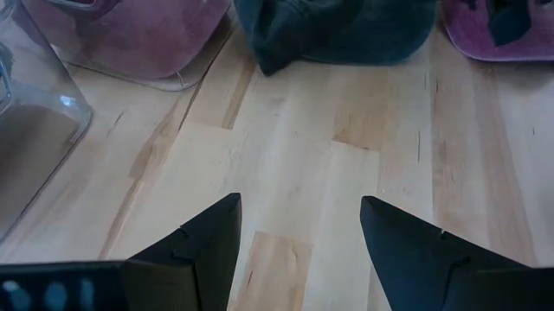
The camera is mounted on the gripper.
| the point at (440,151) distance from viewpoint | 24.9cm. |
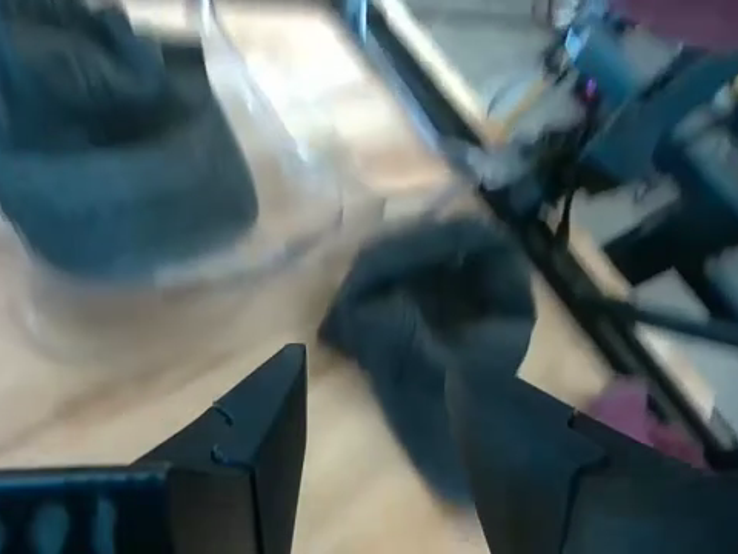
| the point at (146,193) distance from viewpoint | 27.2cm. |
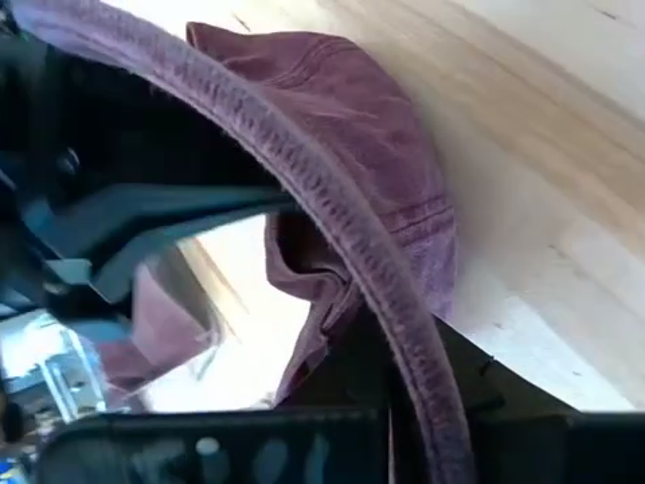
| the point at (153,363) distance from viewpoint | 37.7cm. |
